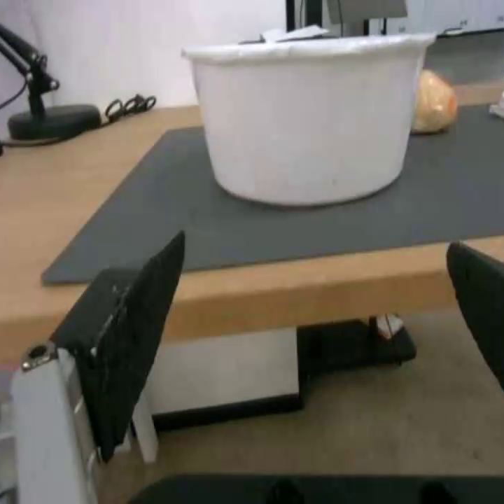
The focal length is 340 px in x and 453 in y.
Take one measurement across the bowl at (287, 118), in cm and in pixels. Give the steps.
Physical size: about 17.7 cm
Edges: (202, 118), (411, 119)
Apparent size = sqrt((411 - 202)^2 + (119 - 118)^2) = 209 px
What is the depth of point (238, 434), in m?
1.080
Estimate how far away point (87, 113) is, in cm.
59.5
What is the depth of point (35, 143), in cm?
51.2
